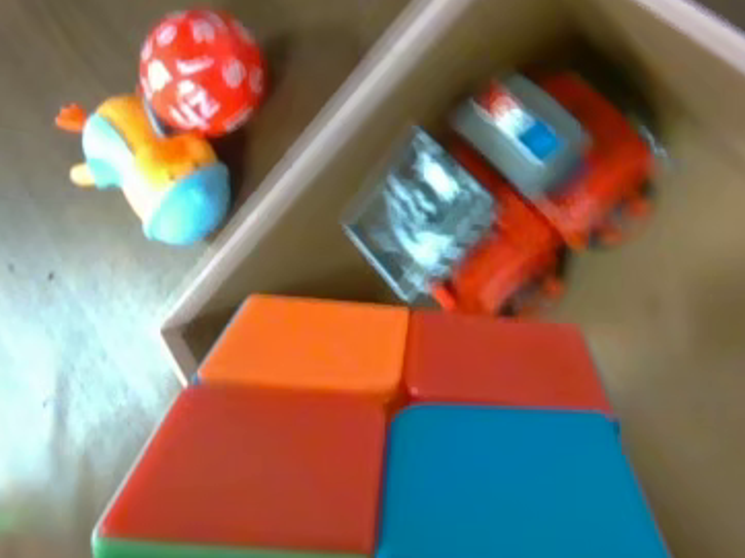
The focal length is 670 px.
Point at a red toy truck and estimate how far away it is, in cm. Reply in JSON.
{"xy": [529, 184], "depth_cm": 22.0}
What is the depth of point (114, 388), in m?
0.405
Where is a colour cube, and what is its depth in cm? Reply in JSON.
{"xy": [379, 513], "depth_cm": 6.7}
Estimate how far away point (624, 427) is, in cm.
25.6
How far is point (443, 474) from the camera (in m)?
0.071
